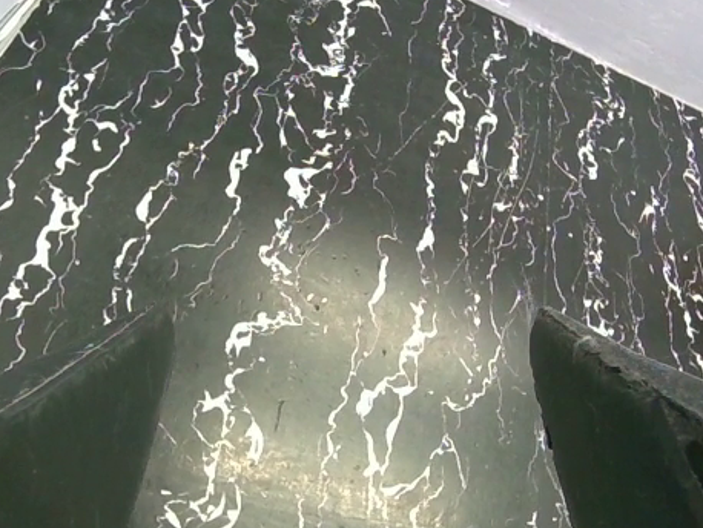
Judging by eye, the point at (642, 277) is 61.8cm from the camera.
The depth of the point at (175, 16) exceeds that of the point at (541, 498) by 7.4cm.
Measured from the camera, the point at (602, 246) is 61.7cm away.
The range from the camera to the point at (11, 329) is 39.4cm.
The point at (642, 277) and the point at (541, 498) sit about 26.9cm from each other.
